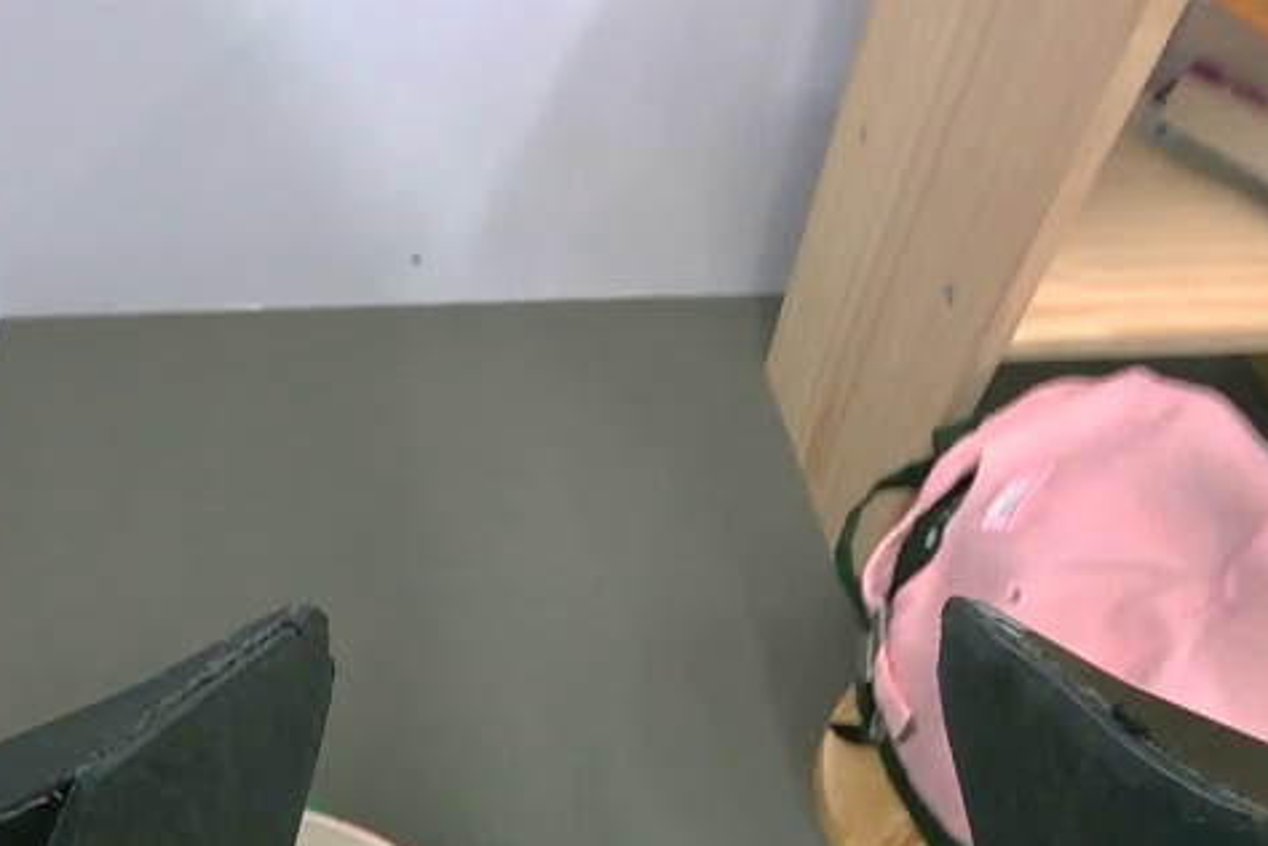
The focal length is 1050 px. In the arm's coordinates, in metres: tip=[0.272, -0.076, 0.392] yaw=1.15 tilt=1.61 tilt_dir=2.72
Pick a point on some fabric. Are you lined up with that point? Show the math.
Fabric: pixel (1124, 515)
Where the gripper would land if lowered straight down: below the picture
Gap right in the picture ≈ 0.174 m
Gap up in the picture ≈ 0.137 m
Picture right, in the arm's axes = (cos(yaw), sin(yaw)) = (cos(1.15), sin(1.15)) = (0.408, 0.913)
Picture up, in the arm's axes = (-sin(yaw), cos(yaw)) = (-0.913, 0.408)
Move = gap right · picture right + gap up · picture up = 0.174 · (0.408, 0.913) + 0.137 · (-0.913, 0.408) = (-0.054, 0.215) m
Target = tip + move = (0.272, -0.076) + (-0.054, 0.215) = (0.218, 0.139) m
Distance to move = √((-0.054)² + 0.215²) = 0.222 m
Lined up (within 0.02 m)? 0.222 ≥ 0.02, so no
